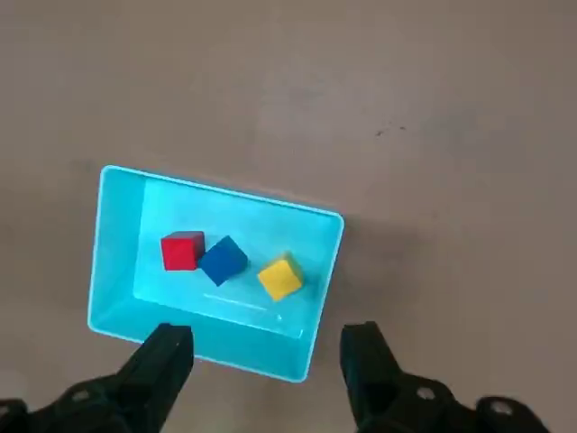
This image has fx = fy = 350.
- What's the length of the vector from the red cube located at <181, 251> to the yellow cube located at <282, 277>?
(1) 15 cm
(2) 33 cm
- (1)
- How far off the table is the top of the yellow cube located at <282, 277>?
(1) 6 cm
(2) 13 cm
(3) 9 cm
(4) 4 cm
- (1)
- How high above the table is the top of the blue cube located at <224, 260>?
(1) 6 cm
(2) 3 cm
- (1)
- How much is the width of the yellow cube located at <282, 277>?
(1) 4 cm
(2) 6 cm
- (2)
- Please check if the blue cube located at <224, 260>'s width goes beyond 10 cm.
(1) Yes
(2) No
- (2)
